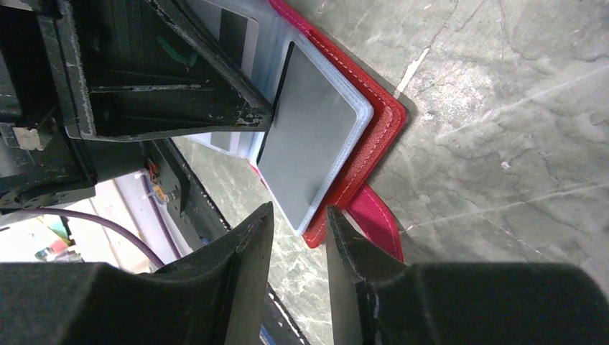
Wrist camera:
Depth estimate for the spot at pixel column 509, row 113, please. Report lengths in millimetres. Roughly is fine. Reply in plain English.
91 mm from the camera.

What distance is the spot at pixel column 528, row 29 from the camera at (millimetres)? Roughly is fine. Reply in plain English.
Looks like 81 mm.

Distance from camera: which is greater, the spot at pixel column 21, row 178 or the spot at pixel column 423, row 49? Reply in plain English.
That would be the spot at pixel column 21, row 178.

I'm trying to tell which is farther from the camera, the spot at pixel column 258, row 16 or the spot at pixel column 594, row 169. Reply in plain English.
The spot at pixel column 258, row 16, by depth.

Find the real distance, not the image one, between the spot at pixel column 509, row 113 and the spot at pixel column 258, row 16. Report lengths in millimetres. Roughly is fine. Reply in plain English.
Somewhere around 106 mm.

